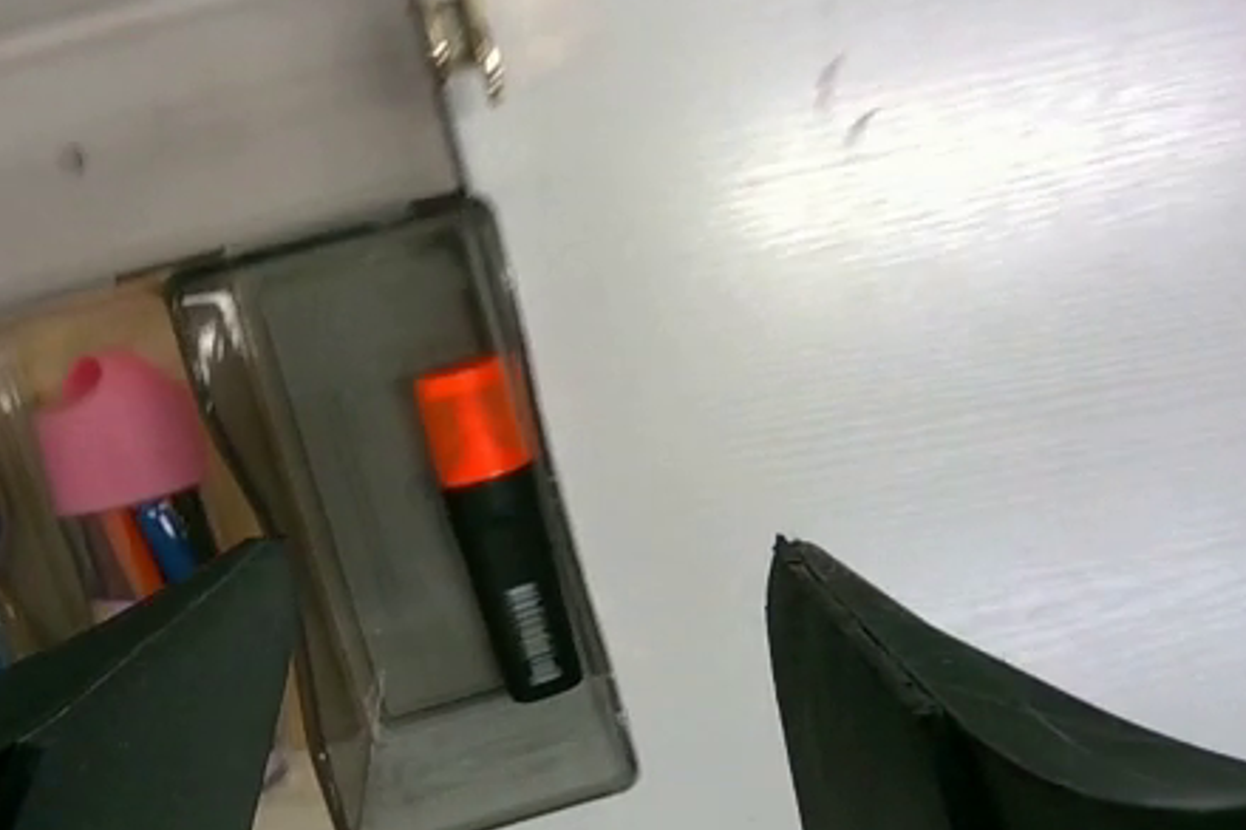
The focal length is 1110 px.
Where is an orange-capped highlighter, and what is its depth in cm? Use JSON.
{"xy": [482, 451], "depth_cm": 31.9}
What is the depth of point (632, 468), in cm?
34.2
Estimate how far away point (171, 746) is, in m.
0.106
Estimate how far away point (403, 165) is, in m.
0.321
